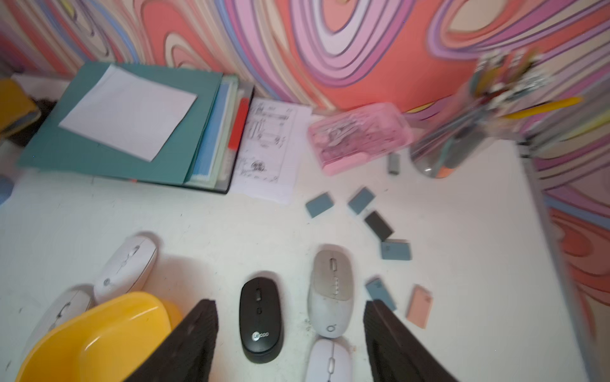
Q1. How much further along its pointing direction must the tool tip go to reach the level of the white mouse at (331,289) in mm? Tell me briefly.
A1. 153 mm in the pointing direction.

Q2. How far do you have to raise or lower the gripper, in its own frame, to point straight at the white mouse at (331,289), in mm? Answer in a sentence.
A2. It's 169 mm down in the gripper's frame.

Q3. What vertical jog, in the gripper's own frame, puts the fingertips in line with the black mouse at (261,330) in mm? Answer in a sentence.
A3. Shift 201 mm down to line up.

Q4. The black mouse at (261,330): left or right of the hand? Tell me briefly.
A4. My answer: left.

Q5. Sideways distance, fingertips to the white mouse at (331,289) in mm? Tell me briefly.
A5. Best guess: 51 mm right.

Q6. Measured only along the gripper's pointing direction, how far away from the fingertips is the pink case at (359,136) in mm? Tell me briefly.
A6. Still 367 mm.

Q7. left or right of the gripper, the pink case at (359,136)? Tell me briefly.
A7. right

